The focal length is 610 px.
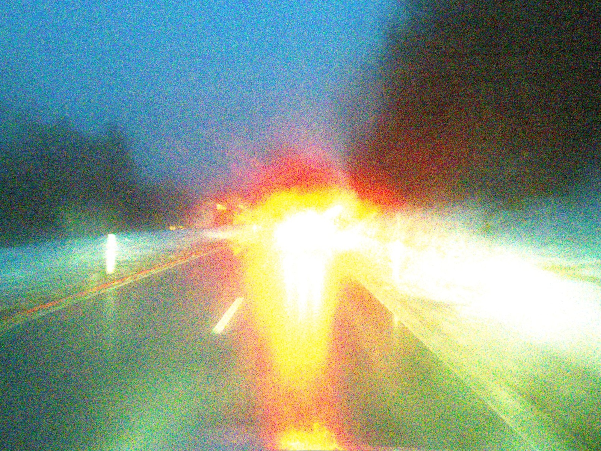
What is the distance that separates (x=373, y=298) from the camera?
12.4m

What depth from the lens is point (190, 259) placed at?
862 inches

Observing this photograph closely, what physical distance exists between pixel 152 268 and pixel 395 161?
26.4 meters

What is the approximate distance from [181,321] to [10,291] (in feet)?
14.6

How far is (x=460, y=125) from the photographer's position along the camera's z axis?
22.9m

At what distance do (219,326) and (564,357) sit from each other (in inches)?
180

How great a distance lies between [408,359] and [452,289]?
6.94 m

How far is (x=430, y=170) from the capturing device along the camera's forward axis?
27.0 metres

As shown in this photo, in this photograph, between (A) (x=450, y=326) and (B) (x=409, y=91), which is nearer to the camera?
(A) (x=450, y=326)

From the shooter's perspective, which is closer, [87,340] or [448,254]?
[87,340]

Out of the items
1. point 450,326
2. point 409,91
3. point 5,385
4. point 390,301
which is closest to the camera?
point 5,385

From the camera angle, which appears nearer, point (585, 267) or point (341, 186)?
point (585, 267)

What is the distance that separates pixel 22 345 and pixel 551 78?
41.2 feet

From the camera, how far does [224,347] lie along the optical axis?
7.37m

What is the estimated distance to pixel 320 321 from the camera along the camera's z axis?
9325mm

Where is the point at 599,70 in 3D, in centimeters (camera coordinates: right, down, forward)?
(758, -374, 1522)

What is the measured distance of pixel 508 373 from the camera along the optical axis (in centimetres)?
590

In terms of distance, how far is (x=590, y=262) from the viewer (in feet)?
30.0

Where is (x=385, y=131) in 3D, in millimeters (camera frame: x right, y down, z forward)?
(5248, -5550, 37534)

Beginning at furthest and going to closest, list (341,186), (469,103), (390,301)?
(341,186) → (469,103) → (390,301)

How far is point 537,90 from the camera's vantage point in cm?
1569

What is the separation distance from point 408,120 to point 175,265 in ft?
48.5

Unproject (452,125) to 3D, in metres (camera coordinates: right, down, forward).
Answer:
(5.82, -3.65, 23.16)
